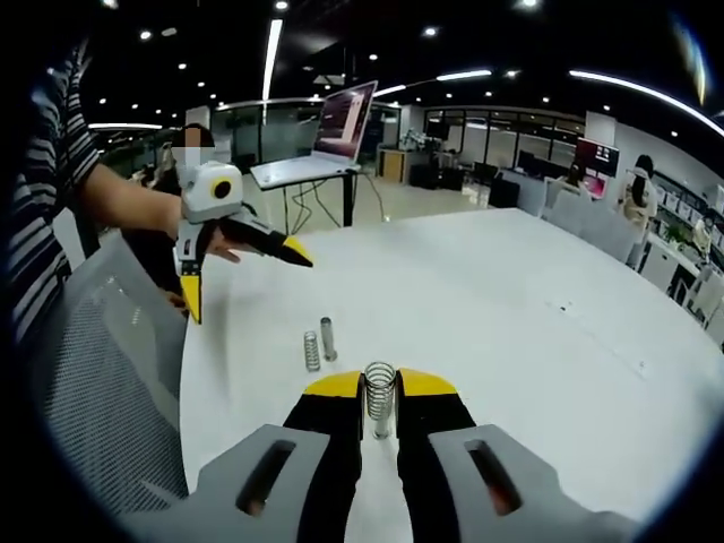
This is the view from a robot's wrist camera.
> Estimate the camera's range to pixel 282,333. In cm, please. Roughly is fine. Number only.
29
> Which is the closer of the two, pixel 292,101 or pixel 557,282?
pixel 557,282
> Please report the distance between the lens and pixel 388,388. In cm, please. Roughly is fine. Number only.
12
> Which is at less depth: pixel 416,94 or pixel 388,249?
pixel 388,249
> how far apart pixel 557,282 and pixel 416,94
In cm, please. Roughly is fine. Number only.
590
